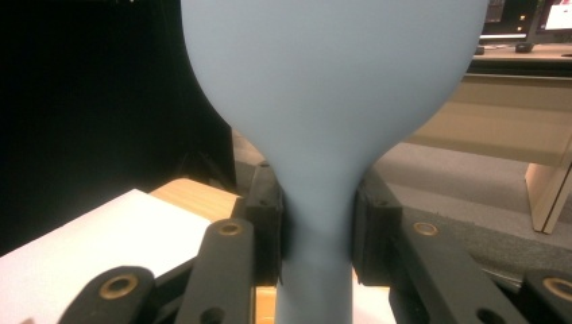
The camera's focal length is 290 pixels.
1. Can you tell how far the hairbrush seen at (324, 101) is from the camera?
66 mm.
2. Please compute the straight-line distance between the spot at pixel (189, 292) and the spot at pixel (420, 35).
67 mm.
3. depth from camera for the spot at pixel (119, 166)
1212 mm.
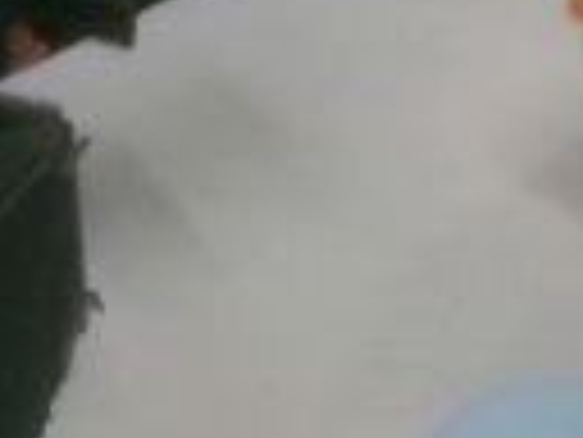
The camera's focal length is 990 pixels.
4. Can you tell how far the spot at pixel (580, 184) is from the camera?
392 mm.
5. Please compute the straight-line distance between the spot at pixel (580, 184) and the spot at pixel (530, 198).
21 mm.
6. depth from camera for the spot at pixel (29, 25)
447 mm.
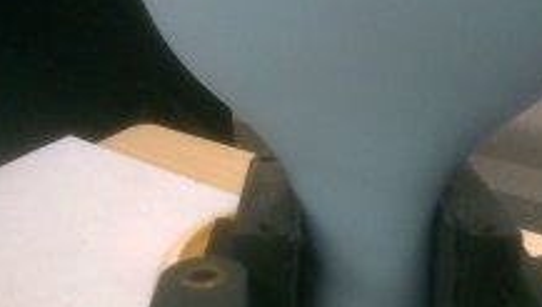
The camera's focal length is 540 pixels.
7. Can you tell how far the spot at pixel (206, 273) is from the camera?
73 mm.
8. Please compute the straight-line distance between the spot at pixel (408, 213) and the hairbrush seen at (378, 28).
29 mm.
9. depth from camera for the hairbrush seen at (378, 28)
65 mm.
